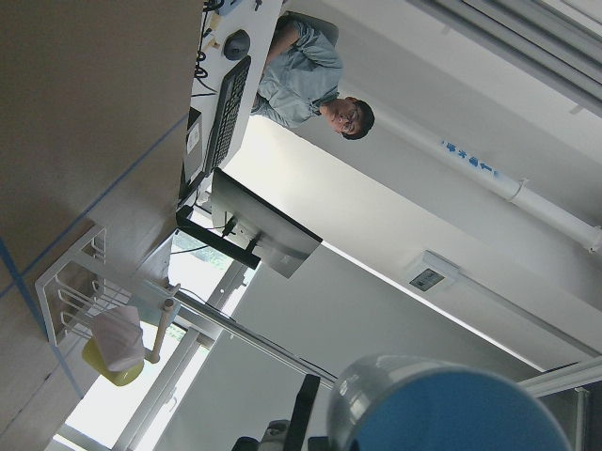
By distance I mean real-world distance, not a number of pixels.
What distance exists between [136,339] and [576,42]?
668 millimetres

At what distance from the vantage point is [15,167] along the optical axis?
1.441 ft

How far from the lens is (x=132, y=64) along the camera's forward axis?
53.6cm

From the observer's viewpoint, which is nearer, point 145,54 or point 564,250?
point 145,54

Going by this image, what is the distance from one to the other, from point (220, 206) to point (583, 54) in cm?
93.1

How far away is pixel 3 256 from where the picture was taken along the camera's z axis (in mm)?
503

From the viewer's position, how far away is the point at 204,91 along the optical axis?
1.119 m

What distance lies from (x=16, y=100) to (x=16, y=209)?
138 mm

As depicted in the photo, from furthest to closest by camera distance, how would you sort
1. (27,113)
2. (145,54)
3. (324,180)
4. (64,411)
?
(324,180)
(64,411)
(145,54)
(27,113)

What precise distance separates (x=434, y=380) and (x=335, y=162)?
230.3 centimetres

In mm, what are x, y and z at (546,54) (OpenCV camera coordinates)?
(260, -186, 464)

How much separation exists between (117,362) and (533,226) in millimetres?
2545

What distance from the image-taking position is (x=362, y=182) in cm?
246.2

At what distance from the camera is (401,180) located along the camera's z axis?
2.455 meters

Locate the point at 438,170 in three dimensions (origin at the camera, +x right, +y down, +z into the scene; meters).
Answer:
(0.803, -0.337, 2.559)

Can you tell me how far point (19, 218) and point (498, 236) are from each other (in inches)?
96.35

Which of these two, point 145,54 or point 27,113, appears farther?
point 145,54

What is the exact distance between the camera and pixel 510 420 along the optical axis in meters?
0.172

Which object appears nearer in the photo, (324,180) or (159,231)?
(159,231)

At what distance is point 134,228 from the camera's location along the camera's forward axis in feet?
2.827

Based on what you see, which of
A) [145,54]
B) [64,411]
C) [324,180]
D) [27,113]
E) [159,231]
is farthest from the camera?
[324,180]

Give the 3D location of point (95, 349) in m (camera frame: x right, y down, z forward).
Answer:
(-0.342, 0.201, 0.724)

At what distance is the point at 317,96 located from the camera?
2.081 meters
